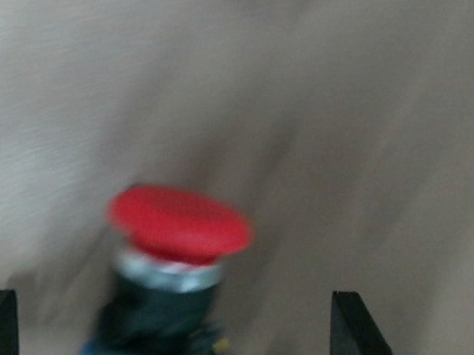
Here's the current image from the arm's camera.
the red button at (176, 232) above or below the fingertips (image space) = Above
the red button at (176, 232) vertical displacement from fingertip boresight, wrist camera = Up by 0.033 m
